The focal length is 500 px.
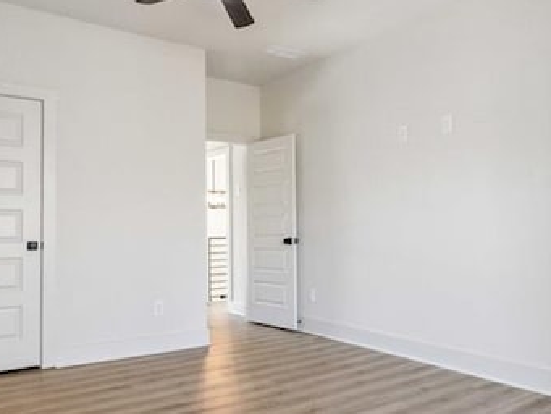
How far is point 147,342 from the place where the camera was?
411 centimetres

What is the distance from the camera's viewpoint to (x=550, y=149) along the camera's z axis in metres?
3.21

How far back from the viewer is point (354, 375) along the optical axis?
345 centimetres

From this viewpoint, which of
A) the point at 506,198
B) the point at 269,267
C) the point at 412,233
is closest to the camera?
the point at 506,198

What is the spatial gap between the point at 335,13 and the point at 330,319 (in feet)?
8.84

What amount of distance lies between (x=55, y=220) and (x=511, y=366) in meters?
3.44

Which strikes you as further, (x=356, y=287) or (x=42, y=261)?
(x=356, y=287)

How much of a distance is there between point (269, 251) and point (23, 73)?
2893 millimetres

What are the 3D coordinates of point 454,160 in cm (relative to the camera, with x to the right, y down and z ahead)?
(133, -33, 378)

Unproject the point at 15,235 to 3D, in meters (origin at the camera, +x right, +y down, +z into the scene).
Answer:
(-1.91, 0.22, 3.61)

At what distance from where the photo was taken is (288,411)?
2718mm

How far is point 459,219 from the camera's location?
3.71 m

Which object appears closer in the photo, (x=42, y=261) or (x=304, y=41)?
(x=42, y=261)

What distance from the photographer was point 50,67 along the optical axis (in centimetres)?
388

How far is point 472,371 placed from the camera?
3.49 metres

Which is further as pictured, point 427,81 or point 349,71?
point 349,71

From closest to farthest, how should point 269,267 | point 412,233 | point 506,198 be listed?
point 506,198 → point 412,233 → point 269,267

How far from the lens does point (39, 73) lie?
3.83 meters

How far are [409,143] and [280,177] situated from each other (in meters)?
1.63

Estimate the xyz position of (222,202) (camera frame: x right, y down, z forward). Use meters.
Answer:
(-0.88, -0.04, 8.16)

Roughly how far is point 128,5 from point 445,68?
2.39 m

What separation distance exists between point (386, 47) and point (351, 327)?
247 cm

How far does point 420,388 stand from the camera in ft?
10.3
